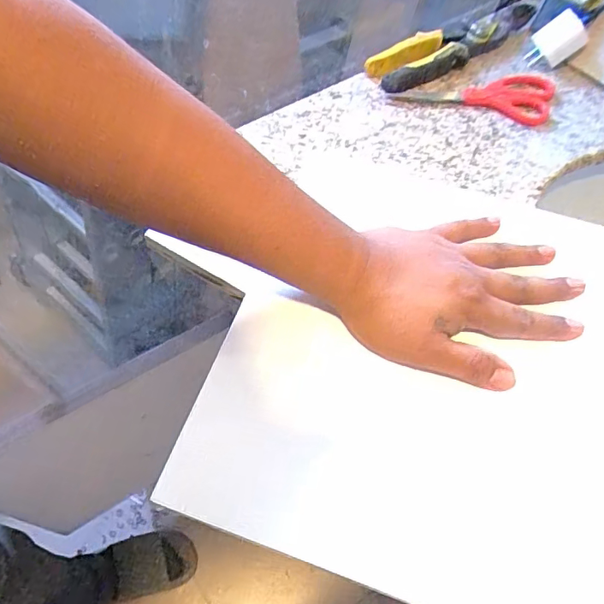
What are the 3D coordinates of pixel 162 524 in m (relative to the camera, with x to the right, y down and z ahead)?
(-0.315, 0.502, 1.110)

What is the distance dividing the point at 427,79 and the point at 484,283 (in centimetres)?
31.8

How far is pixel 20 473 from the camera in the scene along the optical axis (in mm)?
725

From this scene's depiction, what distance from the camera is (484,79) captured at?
0.559 meters

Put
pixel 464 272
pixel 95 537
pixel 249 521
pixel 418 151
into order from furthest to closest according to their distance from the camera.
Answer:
pixel 95 537 > pixel 418 151 > pixel 464 272 > pixel 249 521

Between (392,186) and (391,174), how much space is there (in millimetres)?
14

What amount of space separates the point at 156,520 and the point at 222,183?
104.8cm

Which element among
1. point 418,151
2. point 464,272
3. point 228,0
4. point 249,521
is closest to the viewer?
point 249,521

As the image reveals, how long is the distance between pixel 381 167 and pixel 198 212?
255 mm

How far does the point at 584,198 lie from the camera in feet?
1.782

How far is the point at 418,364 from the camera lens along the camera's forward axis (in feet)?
1.050

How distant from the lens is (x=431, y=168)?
48.3 centimetres

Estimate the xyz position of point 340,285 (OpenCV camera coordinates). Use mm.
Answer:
(24, -10, 299)

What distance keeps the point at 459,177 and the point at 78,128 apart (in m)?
0.352

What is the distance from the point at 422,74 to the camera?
21.36 inches

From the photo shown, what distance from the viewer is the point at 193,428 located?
30.1 cm

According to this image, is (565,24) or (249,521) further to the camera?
(565,24)

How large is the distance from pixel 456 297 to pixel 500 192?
20.8 centimetres

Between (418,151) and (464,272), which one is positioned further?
(418,151)

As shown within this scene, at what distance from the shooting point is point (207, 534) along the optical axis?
1141 millimetres

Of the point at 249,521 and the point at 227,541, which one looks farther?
the point at 227,541

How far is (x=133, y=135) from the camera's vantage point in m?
0.252

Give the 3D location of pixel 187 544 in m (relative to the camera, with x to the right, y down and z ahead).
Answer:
(-0.249, 0.528, 1.075)
